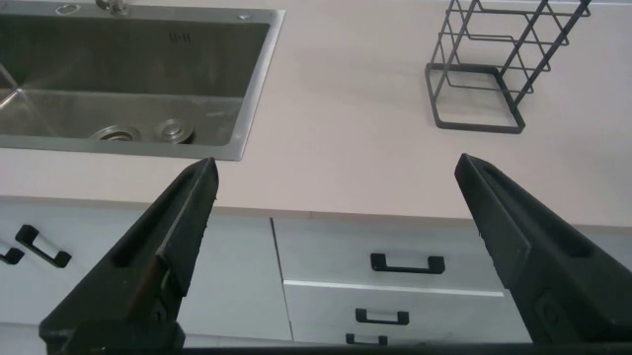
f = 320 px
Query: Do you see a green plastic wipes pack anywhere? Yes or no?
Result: no
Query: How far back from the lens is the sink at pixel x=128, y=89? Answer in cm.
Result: about 76 centimeters
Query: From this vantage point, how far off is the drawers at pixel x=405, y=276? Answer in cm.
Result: about 52 centimeters
